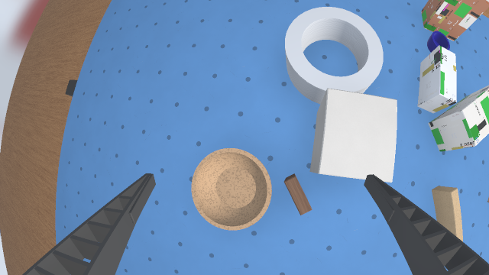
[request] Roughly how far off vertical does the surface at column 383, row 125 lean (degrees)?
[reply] 90 deg
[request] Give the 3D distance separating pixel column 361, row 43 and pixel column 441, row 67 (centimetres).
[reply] 10.3 cm
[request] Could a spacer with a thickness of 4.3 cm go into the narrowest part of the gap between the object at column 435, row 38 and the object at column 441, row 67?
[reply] no
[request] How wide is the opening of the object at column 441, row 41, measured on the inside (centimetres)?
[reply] 2.8 cm
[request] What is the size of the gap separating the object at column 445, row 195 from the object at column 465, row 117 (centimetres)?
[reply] 4.4 cm
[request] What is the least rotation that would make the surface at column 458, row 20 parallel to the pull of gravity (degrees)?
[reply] 0 deg
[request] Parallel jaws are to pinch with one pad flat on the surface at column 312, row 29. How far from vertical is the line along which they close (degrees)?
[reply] 90 deg
